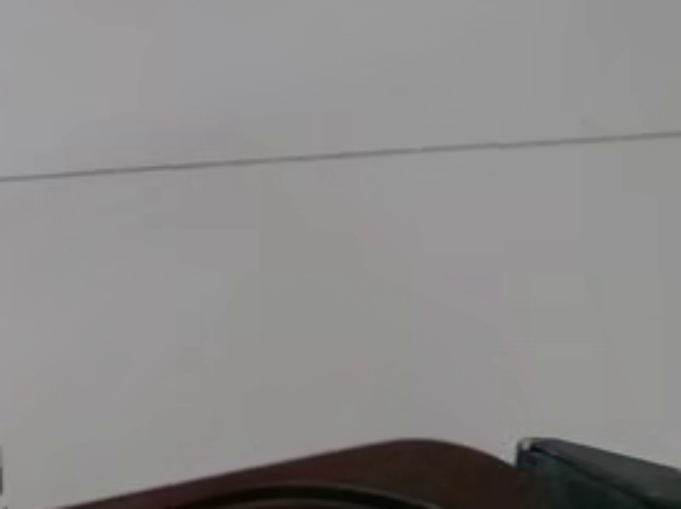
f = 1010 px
Looking at this photo, is the spot at pixel (213, 195) or the spot at pixel (346, 494) farther from where the picture was taken?
The spot at pixel (213, 195).
How far off is the spot at pixel (323, 157) from whoever took this picture? Round it.
24 cm.
Please report the distance between the lens and the spot at pixel (78, 211). Round it.
21 cm.
Compute the depth difference, the spot at pixel (126, 11) minus the spot at pixel (441, 505). Round it.
13 cm.
Checking: how far is the spot at pixel (147, 180) from my camera right now? Round it.
22 cm.
